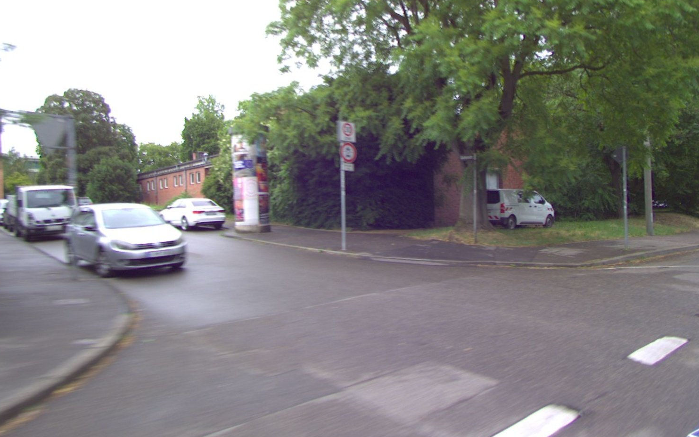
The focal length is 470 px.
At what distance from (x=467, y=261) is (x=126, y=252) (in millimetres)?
7964

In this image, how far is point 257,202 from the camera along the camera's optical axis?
725 inches

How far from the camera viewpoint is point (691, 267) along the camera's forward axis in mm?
11225

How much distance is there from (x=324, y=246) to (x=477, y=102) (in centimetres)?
571

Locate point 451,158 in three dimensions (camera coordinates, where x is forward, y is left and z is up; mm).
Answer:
(24300, -5217, 2982)

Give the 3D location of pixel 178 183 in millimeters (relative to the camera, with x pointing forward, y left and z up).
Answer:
(47440, 17701, 3459)

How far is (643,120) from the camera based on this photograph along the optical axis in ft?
58.6

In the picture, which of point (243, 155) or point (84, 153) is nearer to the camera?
point (243, 155)

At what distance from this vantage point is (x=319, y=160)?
64.1 ft

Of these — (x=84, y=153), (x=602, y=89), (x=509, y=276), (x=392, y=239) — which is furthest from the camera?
(x=84, y=153)

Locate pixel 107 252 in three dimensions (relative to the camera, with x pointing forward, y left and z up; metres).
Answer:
(9.43, 4.98, -0.67)

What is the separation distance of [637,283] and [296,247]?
28.6 ft

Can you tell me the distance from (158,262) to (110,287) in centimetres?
182

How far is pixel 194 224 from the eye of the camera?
2100 centimetres

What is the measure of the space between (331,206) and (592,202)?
1705cm

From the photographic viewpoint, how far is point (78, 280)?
8.28 metres

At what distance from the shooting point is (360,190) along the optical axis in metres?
19.8

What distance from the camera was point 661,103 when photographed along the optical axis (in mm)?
15323

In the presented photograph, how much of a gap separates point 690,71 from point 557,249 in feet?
17.6

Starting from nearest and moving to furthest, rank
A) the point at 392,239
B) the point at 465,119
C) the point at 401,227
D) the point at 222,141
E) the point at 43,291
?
the point at 43,291
the point at 465,119
the point at 392,239
the point at 401,227
the point at 222,141

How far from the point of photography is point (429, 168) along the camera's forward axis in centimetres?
2135

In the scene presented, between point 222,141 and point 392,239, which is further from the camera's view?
point 222,141

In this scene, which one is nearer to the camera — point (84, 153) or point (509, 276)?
point (509, 276)
